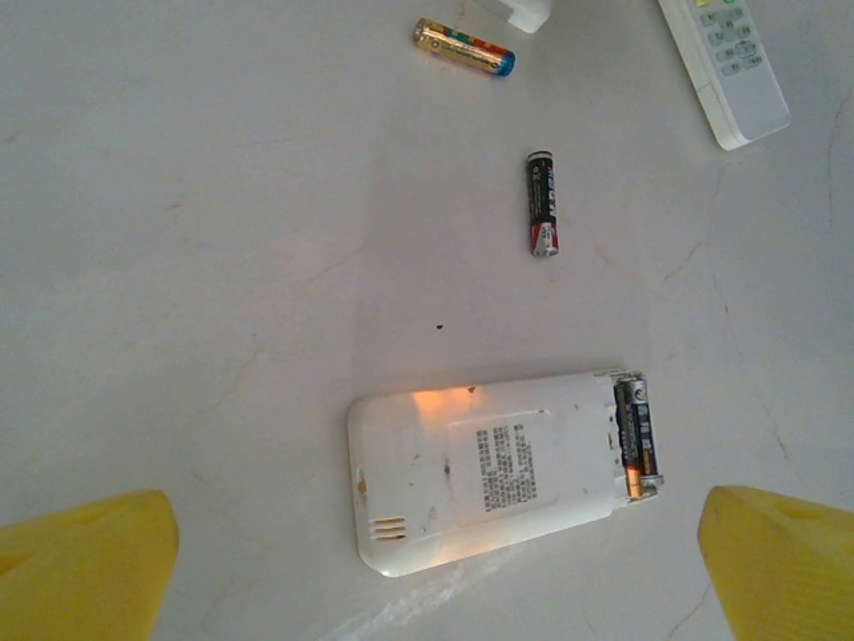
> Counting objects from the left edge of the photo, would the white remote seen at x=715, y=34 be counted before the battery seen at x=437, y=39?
No.
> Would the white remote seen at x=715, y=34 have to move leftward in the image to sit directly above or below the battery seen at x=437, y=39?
Yes.
